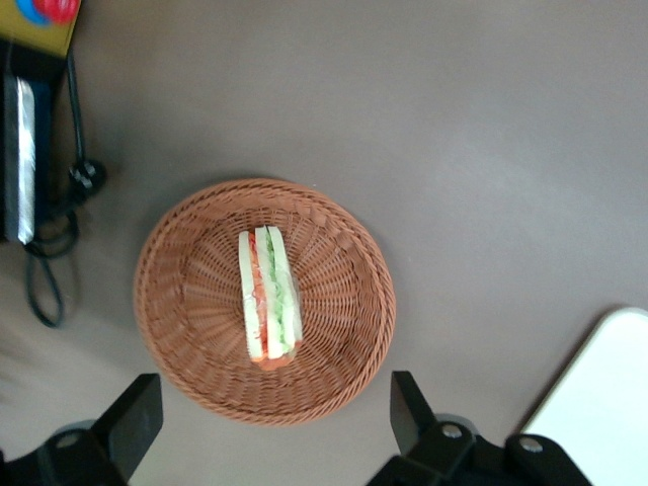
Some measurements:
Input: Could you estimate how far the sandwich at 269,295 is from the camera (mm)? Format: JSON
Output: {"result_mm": 395}
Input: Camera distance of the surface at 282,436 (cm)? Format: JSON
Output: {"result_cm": 54}
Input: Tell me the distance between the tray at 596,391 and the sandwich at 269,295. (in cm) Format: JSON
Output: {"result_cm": 43}
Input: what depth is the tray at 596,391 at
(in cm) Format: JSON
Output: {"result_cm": 49}
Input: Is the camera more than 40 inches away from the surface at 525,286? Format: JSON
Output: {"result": false}
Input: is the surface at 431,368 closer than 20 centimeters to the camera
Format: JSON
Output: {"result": false}
